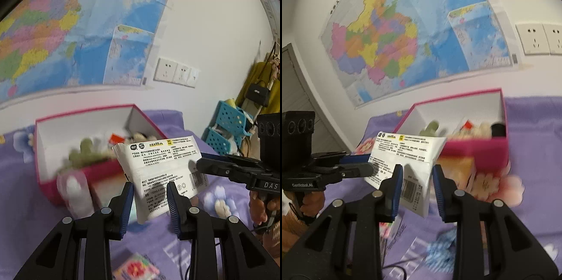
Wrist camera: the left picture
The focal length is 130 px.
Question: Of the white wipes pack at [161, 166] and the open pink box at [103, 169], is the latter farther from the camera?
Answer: yes

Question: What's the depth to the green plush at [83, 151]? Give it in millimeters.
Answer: I'd estimate 235 millimetres.

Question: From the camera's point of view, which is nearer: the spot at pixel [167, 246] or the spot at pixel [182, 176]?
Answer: The spot at pixel [182, 176], it seems.

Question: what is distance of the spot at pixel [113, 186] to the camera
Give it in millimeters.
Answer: 219 millimetres.

